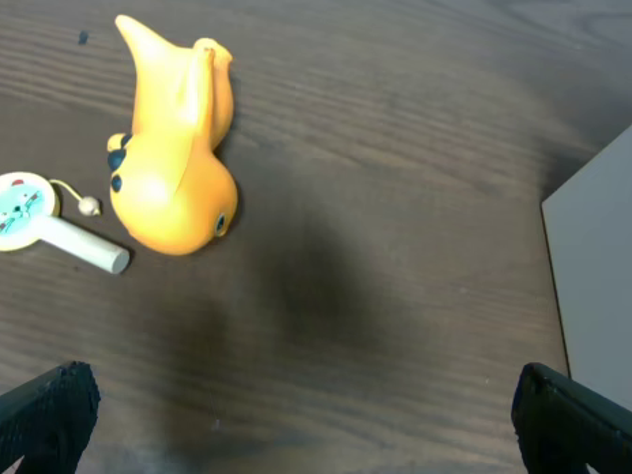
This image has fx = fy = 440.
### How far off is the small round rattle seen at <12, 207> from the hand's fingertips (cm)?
23.8

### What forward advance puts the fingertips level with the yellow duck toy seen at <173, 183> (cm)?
13.5

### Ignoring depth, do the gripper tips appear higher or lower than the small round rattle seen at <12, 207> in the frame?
Lower

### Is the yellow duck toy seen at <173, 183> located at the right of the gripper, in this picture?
No

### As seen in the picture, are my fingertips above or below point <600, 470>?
Above

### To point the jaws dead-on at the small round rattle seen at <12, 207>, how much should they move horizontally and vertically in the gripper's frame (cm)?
left: 16.7; down: 3.0

